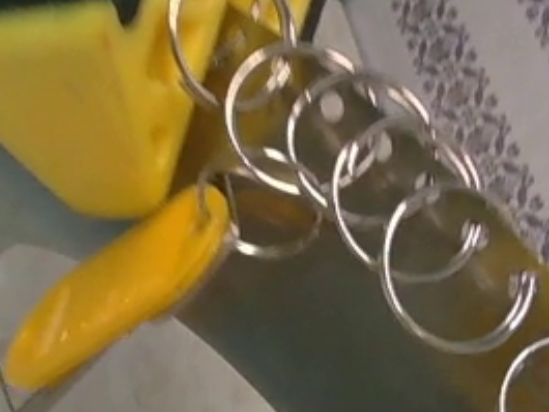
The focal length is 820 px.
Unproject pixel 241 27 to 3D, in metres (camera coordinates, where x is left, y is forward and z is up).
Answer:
(0.005, 0.125, 0.027)

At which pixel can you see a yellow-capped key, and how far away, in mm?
[110,288], 126 mm

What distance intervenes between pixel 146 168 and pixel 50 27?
25 mm

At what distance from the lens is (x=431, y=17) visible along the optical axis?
0.87m

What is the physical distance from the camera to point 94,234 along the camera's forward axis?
0.470 ft

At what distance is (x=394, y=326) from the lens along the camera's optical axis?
112mm

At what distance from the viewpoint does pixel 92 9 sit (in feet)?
0.34

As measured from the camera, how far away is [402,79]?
87.6 centimetres

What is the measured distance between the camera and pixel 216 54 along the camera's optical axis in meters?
0.12

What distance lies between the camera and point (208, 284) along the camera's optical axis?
0.404ft

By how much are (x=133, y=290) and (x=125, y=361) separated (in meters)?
0.33

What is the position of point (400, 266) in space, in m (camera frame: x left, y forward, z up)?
(-0.017, 0.111, -0.008)

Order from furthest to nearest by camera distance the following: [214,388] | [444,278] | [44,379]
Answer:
1. [214,388]
2. [44,379]
3. [444,278]

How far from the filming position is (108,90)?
11.0 cm

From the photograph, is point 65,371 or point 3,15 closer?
point 3,15

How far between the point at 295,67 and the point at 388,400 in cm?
5.0

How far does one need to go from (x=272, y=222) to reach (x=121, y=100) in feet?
0.09
